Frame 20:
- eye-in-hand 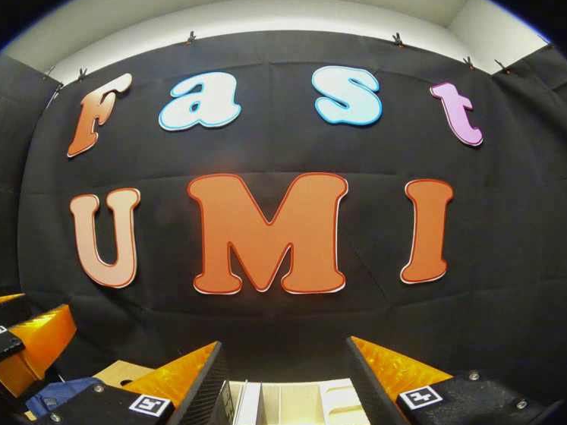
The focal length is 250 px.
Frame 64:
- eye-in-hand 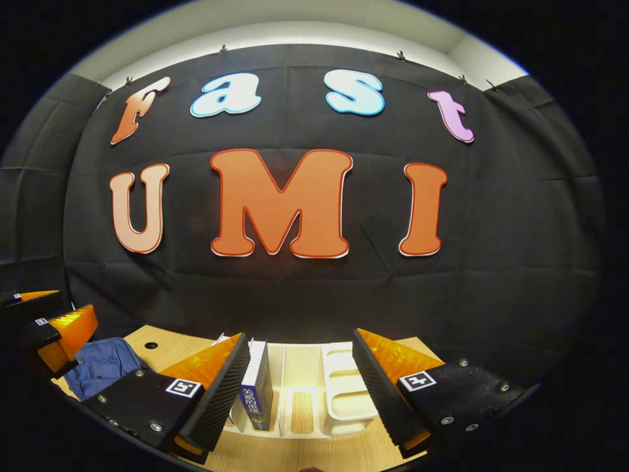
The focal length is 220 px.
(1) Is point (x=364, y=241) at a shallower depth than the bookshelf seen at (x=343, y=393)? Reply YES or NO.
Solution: NO
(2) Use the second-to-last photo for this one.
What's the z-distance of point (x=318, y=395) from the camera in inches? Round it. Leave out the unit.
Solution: 13
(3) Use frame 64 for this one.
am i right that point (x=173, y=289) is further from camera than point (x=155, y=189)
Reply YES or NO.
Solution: YES
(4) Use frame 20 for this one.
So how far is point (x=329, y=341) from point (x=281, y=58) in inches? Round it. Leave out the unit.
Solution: 35
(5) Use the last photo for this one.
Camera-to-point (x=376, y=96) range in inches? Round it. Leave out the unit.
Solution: 19
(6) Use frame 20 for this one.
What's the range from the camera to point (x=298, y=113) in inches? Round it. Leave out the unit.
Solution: 21
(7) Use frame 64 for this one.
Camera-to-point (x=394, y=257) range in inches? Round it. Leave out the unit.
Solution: 20
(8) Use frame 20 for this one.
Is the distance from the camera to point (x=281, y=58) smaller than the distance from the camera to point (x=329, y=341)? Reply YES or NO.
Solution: NO
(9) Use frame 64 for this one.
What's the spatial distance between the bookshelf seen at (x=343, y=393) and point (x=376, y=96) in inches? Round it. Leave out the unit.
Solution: 32
